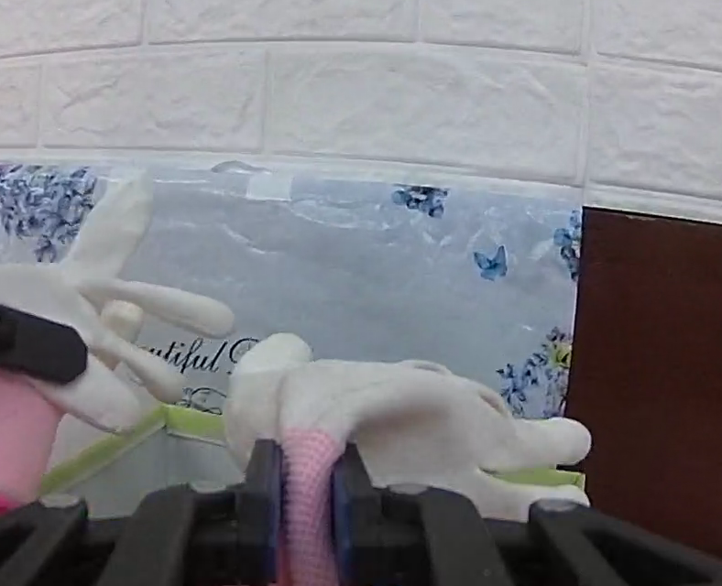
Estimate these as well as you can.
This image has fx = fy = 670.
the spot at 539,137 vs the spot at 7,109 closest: The spot at 539,137.
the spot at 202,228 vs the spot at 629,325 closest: The spot at 629,325.
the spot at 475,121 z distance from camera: 39.1 centimeters.
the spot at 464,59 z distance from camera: 38.7 centimeters.
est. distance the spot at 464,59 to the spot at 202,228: 19.3 centimeters.
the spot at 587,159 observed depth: 37.7 centimeters.
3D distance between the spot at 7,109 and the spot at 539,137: 40.4 centimeters.
